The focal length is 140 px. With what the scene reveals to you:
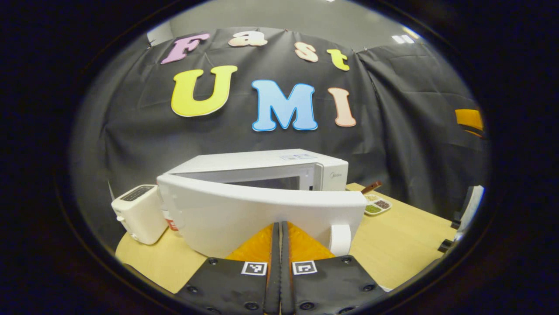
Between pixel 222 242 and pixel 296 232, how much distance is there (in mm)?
148

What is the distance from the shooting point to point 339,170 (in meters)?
0.31

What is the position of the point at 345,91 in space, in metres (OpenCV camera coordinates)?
(0.470, -0.554, 0.810)

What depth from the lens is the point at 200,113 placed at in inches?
21.17

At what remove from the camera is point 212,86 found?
0.55m

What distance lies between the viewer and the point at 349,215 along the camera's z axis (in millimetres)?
132

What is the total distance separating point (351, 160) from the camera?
823 millimetres

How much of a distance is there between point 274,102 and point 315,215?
66.3 centimetres

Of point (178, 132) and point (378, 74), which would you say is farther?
point (378, 74)

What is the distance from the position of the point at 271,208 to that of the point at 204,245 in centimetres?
20.5

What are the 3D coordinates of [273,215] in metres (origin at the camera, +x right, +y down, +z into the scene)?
(-0.007, 0.072, 0.147)

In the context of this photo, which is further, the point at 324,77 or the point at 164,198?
the point at 324,77

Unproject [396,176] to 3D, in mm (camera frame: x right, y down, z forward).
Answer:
(885, 143, 779)

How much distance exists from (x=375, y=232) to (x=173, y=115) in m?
0.99

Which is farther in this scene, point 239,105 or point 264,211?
point 239,105

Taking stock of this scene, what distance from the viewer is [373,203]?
0.50m

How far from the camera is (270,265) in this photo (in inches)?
2.66

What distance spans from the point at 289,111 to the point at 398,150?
86.9 cm

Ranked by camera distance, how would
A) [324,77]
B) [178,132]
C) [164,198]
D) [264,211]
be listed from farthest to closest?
[324,77], [178,132], [164,198], [264,211]

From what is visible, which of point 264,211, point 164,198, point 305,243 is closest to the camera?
point 305,243

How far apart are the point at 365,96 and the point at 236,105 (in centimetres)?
98.7

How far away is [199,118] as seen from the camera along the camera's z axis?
54.2 centimetres

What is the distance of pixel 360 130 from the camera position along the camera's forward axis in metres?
0.85
